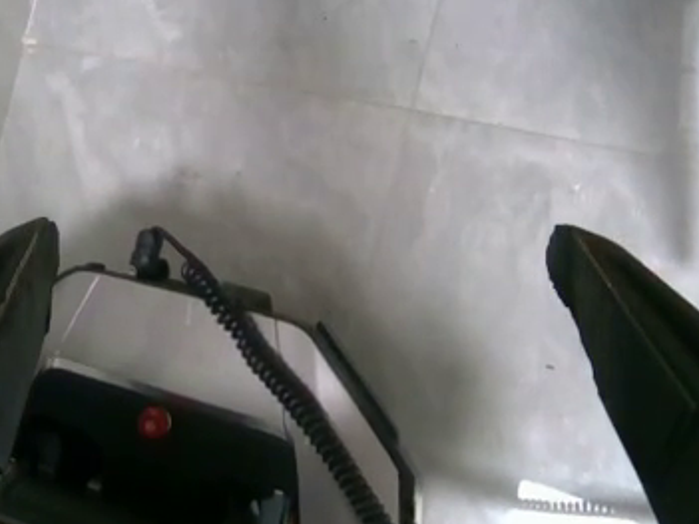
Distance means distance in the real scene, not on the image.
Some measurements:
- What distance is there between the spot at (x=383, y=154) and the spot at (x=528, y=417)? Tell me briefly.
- Roughly 35.3 cm.
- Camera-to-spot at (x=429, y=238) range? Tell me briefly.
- Roughly 80.4 cm from the viewpoint.
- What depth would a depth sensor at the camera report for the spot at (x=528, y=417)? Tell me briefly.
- Its depth is about 78.1 cm.
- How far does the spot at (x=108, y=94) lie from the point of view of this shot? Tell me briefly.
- Somewhere near 87.7 cm.
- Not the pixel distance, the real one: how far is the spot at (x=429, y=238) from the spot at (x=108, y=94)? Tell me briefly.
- Looks like 48.3 cm.
